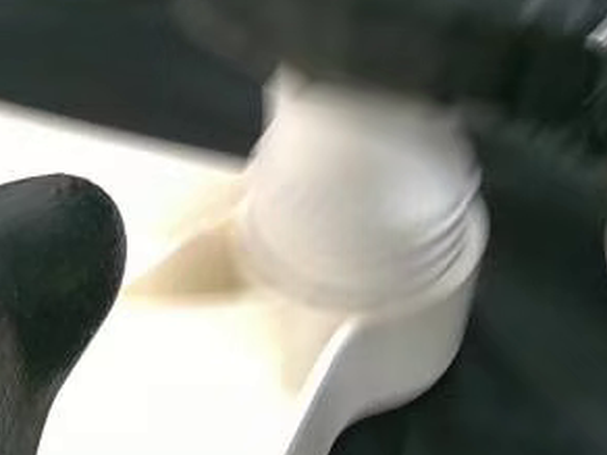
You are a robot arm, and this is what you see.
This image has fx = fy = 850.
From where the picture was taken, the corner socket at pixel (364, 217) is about 18.6 cm away.
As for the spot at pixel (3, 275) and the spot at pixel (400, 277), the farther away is the spot at pixel (400, 277).
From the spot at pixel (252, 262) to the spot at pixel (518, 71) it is 10.5 cm.
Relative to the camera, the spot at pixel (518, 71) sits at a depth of 11.7 cm.
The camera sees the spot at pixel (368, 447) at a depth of 21.8 cm.
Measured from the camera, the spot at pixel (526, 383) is 22.7 cm away.
